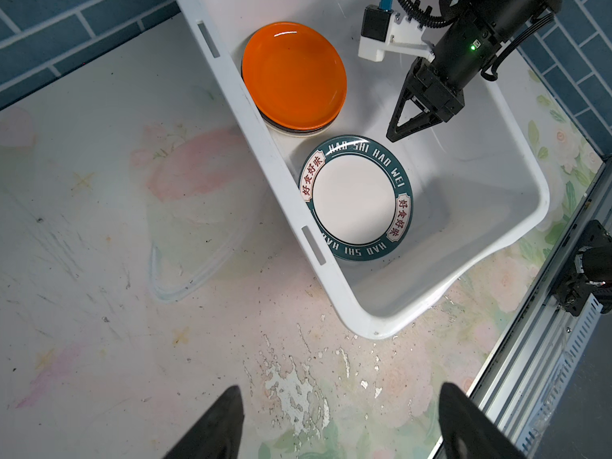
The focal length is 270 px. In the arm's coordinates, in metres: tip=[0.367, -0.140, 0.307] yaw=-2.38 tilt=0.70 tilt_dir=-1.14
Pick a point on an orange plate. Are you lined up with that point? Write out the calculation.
Orange plate: pixel (294, 73)
Where the gripper would land, going straight down: (279, 323)
Offset right in the image ≈ 0.005 m
Offset up in the image ≈ 0.342 m
Image right, in the arm's axes = (cos(yaw), sin(yaw)) = (cos(-2.38), sin(-2.38)) = (-0.724, -0.690)
Image up, in the arm's axes = (-sin(yaw), cos(yaw)) = (0.690, -0.724)
Move = offset right · image right + offset up · image up = 0.005 · (-0.724, -0.690) + 0.342 · (0.690, -0.724) = (0.232, -0.251) m
Goal = tip + move = (0.367, -0.140) + (0.232, -0.251) = (0.599, -0.391) m
Length of the move = √(0.232² + (-0.251)²) = 0.342 m
Lined up (within 0.02 m)? 0.342 ≥ 0.02, so no
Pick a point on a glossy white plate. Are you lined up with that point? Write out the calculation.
Glossy white plate: pixel (356, 198)
Where the gripper would land, going straight down: (279, 323)
Offset right in the image ≈ 0.111 m
Offset up in the image ≈ 0.175 m
Image right, in the arm's axes = (cos(yaw), sin(yaw)) = (cos(-2.38), sin(-2.38)) = (-0.724, -0.690)
Image up, in the arm's axes = (-sin(yaw), cos(yaw)) = (0.690, -0.724)
Move = offset right · image right + offset up · image up = 0.111 · (-0.724, -0.690) + 0.175 · (0.690, -0.724) = (0.040, -0.203) m
Goal = tip + move = (0.367, -0.140) + (0.040, -0.203) = (0.407, -0.343) m
Length of the move = √(0.040² + (-0.203)²) = 0.207 m
Lined up (within 0.02 m)? 0.207 ≥ 0.02, so no
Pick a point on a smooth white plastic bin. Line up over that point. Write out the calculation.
Smooth white plastic bin: pixel (541, 202)
Where the gripper would land, going straight down: (279, 323)
Offset right in the image ≈ 0.312 m
Offset up in the image ≈ 0.142 m
Image right, in the arm's axes = (cos(yaw), sin(yaw)) = (cos(-2.38), sin(-2.38)) = (-0.724, -0.690)
Image up, in the arm's axes = (-sin(yaw), cos(yaw)) = (0.690, -0.724)
Move = offset right · image right + offset up · image up = 0.312 · (-0.724, -0.690) + 0.142 · (0.690, -0.724) = (-0.128, -0.318) m
Goal = tip + move = (0.367, -0.140) + (-0.128, -0.318) = (0.239, -0.458) m
Length of the move = √((-0.128)² + (-0.318)²) = 0.343 m
Lined up to begin with (within 0.02 m)? 0.343 ≥ 0.02, so no
